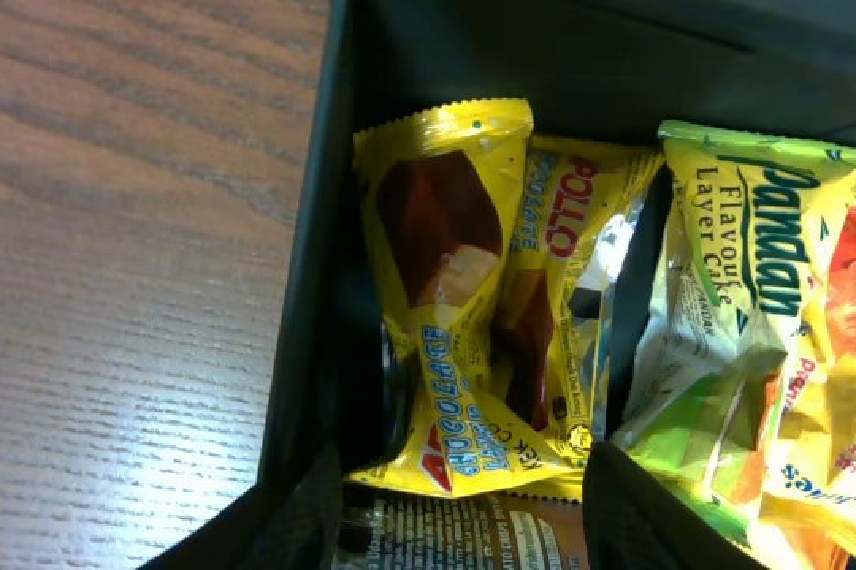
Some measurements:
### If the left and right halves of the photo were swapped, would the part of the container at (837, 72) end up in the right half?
no

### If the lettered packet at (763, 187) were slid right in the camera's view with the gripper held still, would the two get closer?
no

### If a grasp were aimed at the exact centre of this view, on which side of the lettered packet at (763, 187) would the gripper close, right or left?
left

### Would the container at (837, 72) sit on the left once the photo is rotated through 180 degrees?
yes

